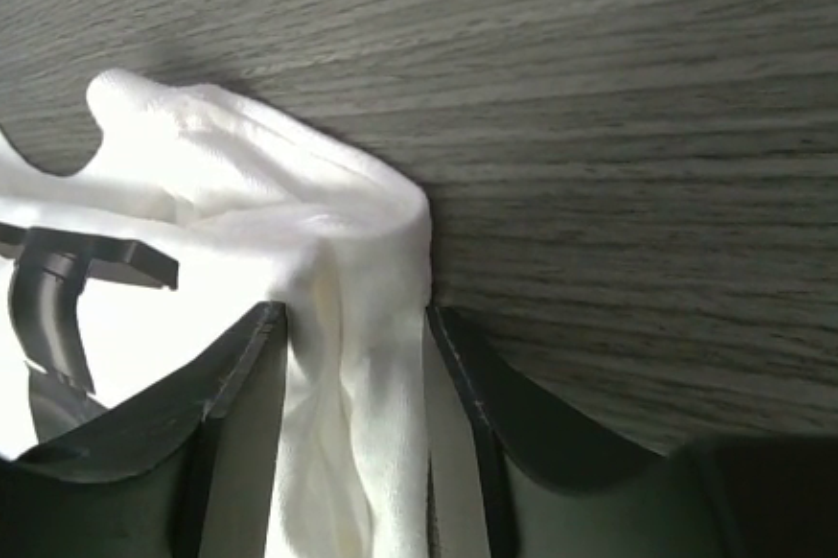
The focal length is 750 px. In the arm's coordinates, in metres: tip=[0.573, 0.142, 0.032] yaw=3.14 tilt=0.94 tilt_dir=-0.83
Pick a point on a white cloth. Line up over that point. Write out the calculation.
White cloth: at (271, 211)
Spot straight below the gripper: (351, 319)
Gap right in the image ≈ -0.023 m
Gap up in the image ≈ 0.018 m
Image right, in the arm's axes = (cos(yaw), sin(yaw)) = (cos(3.14), sin(3.14)) = (-1.000, 0.002)
Image up, in the arm's axes = (-sin(yaw), cos(yaw)) = (-0.002, -1.000)
Move = gap right × image right + gap up × image up = -0.023 × (-1.000, 0.002) + 0.018 × (-0.002, -1.000) = (0.023, -0.018) m
New position = tip + move = (0.573, 0.142) + (0.023, -0.018) = (0.596, 0.124) m
Length of the move = √(0.023² + (-0.018)²) = 0.029 m
Lined up before the move (within 0.02 m)? 0.029 ≥ 0.02, so no
